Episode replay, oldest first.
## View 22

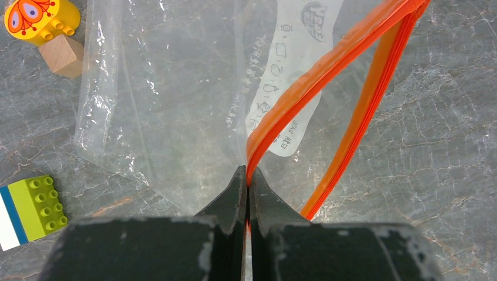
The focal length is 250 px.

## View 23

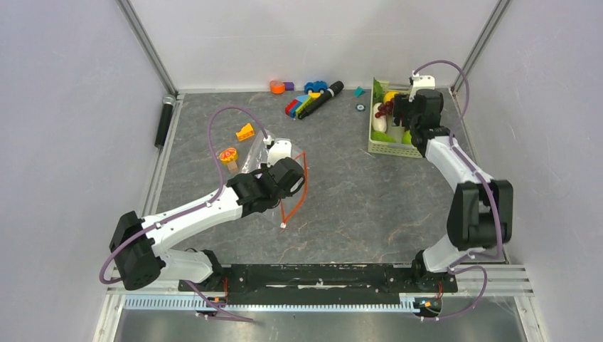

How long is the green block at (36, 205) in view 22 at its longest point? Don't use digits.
sixty-two millimetres
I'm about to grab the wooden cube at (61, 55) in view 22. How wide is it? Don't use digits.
forty millimetres
